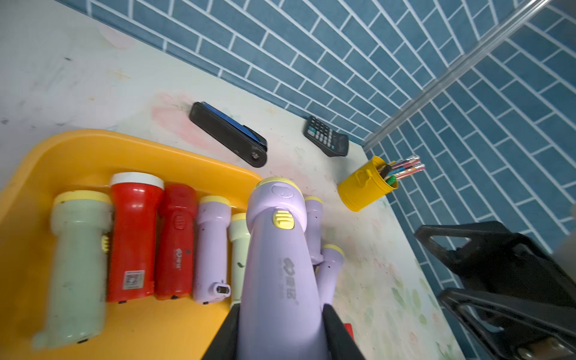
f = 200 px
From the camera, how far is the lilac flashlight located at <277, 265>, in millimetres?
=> 93
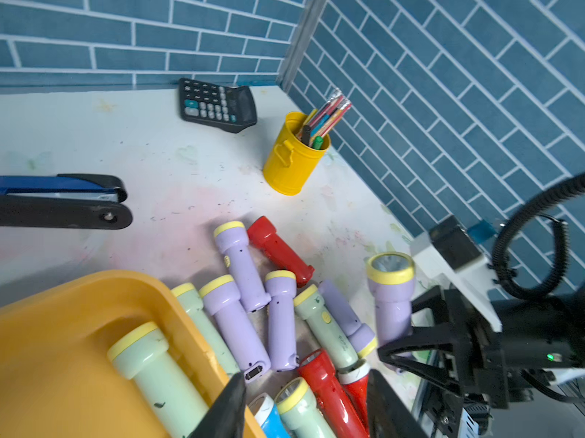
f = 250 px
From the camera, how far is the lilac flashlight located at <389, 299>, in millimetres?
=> 246
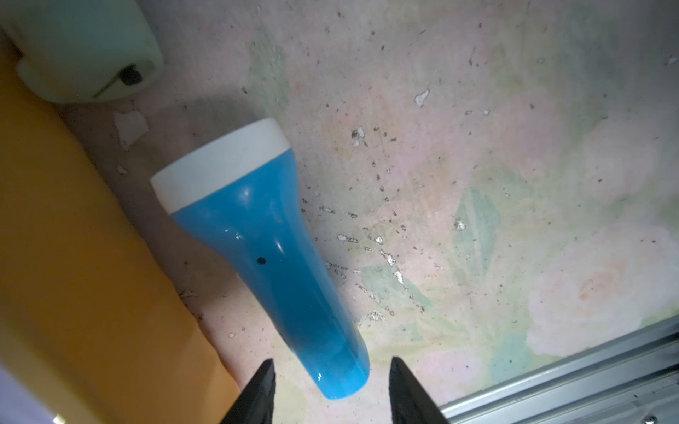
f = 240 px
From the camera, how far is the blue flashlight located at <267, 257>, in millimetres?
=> 82
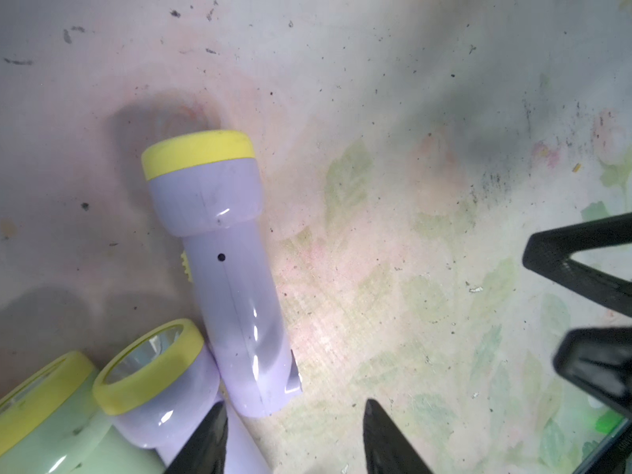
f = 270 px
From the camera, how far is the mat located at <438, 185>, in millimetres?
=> 180
